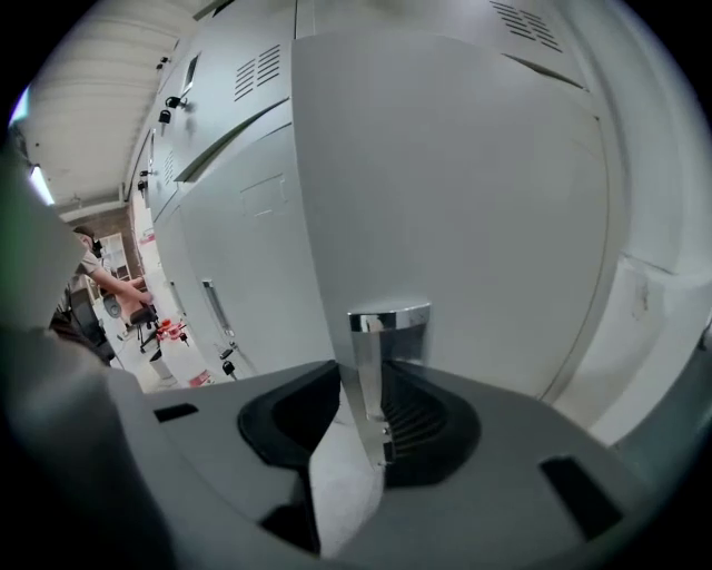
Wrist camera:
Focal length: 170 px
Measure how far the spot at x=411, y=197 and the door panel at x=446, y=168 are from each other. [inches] 1.4 inches
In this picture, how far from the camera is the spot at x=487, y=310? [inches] 5.0 inches
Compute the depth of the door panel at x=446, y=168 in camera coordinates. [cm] 10.2 centimetres
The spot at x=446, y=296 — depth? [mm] 138 millimetres
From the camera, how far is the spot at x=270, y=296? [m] 0.195 metres
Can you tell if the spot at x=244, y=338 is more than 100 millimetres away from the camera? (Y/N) Y
